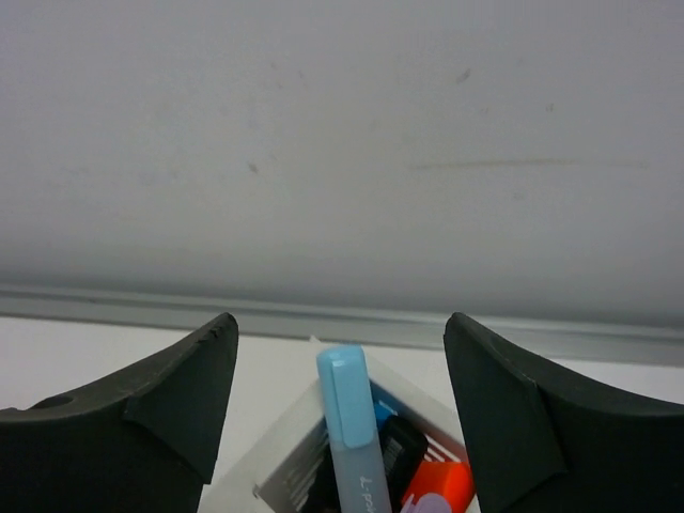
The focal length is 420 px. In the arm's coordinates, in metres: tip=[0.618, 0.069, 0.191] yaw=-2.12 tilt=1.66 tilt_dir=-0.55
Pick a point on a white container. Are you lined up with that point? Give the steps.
White container: pixel (269, 481)
Going straight down, the gripper lands at: (352, 405)
Offset right in the picture ≈ -0.037 m
Offset up in the picture ≈ -0.025 m
Picture right, in the arm's axes = (cos(yaw), sin(yaw)) = (cos(-2.12), sin(-2.12)) = (-0.522, -0.853)
Picture up, in the arm's axes = (-sin(yaw), cos(yaw)) = (0.853, -0.522)
Move = offset right · picture right + offset up · picture up = -0.037 · (-0.522, -0.853) + (-0.025) · (0.853, -0.522) = (-0.002, 0.045) m
New position = tip + move = (0.618, 0.069) + (-0.002, 0.045) = (0.616, 0.114) m
Distance to move = √((-0.002)² + 0.045²) = 0.045 m
Lined up (within 0.02 m)? 0.045 ≥ 0.02, so no
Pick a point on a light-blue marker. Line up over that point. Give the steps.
Light-blue marker: pixel (343, 373)
Going straight down, the gripper lands at: (352, 405)
Offset right in the picture ≈ -0.003 m
Offset up in the picture ≈ 0.011 m
Picture right, in the arm's axes = (cos(yaw), sin(yaw)) = (cos(-2.12), sin(-2.12)) = (-0.522, -0.853)
Picture up, in the arm's axes = (-sin(yaw), cos(yaw)) = (0.853, -0.522)
Move = offset right · picture right + offset up · picture up = -0.003 · (-0.522, -0.853) + 0.011 · (0.853, -0.522) = (0.011, -0.003) m
New position = tip + move = (0.618, 0.069) + (0.011, -0.003) = (0.629, 0.066) m
Distance to move = √(0.011² + (-0.003)²) = 0.011 m
Lined up before the move (within 0.02 m)? 0.011 < 0.02, so yes
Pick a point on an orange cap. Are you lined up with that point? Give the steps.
Orange cap: pixel (445, 478)
Going straight down, the gripper lands at: (352, 405)
Offset right in the picture ≈ 0.041 m
Offset up in the picture ≈ -0.023 m
Picture right, in the arm's axes = (cos(yaw), sin(yaw)) = (cos(-2.12), sin(-2.12)) = (-0.522, -0.853)
Picture up, in the arm's axes = (-sin(yaw), cos(yaw)) = (0.853, -0.522)
Move = offset right · picture right + offset up · picture up = 0.041 · (-0.522, -0.853) + (-0.023) · (0.853, -0.522) = (-0.041, -0.023) m
New position = tip + move = (0.618, 0.069) + (-0.041, -0.023) = (0.577, 0.046) m
Distance to move = √((-0.041)² + (-0.023)²) = 0.047 m
Lined up (within 0.02 m)? 0.047 ≥ 0.02, so no
